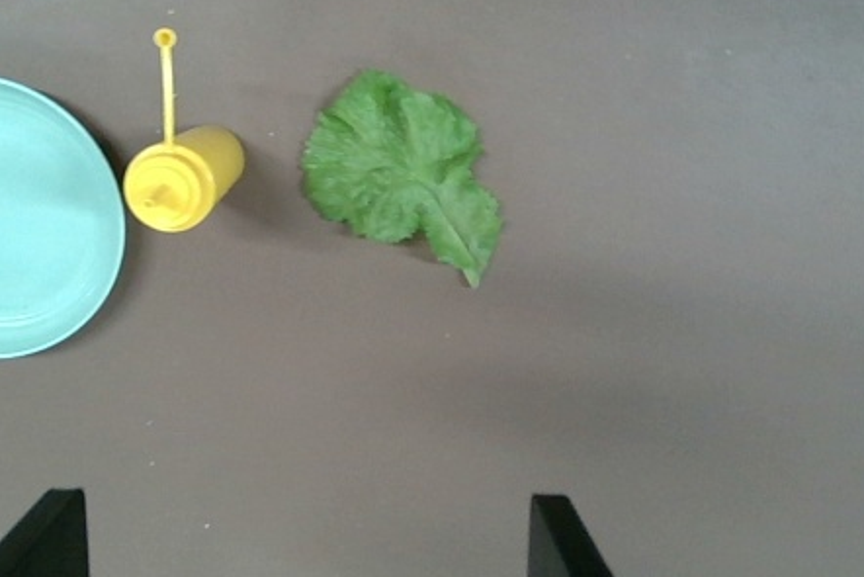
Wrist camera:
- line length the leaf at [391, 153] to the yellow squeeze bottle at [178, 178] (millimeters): 173
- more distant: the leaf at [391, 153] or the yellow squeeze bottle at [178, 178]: leaf
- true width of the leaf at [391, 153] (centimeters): 14
